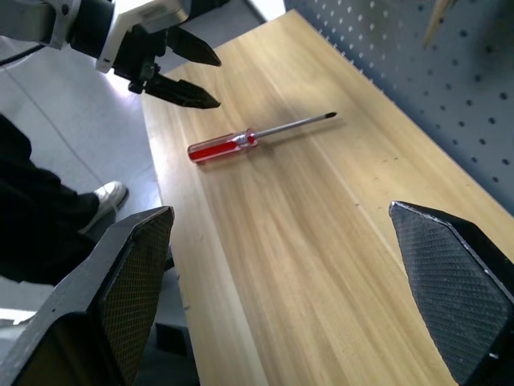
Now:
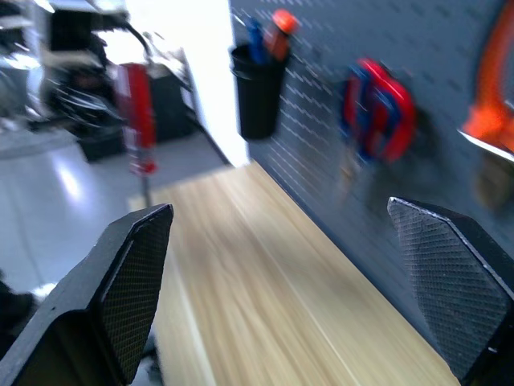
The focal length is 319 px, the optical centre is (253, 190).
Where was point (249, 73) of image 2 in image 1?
out of view
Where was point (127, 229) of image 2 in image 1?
on the gripper
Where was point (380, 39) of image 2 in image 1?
out of view
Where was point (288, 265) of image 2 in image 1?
[342, 158]
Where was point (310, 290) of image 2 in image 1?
[374, 193]
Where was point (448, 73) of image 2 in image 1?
out of view
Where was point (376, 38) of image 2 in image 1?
out of view
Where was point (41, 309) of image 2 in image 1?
on the gripper
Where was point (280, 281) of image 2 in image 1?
[331, 182]
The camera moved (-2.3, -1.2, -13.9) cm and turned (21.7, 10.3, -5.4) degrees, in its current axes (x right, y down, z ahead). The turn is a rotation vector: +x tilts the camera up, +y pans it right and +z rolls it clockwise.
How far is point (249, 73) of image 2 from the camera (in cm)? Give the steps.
In image 1: out of view, so can't triangulate
Depth ≈ 37.0 cm
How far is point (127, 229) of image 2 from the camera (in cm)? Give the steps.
In image 1: it moves with the camera, so can't triangulate
Depth ≈ 7.5 cm
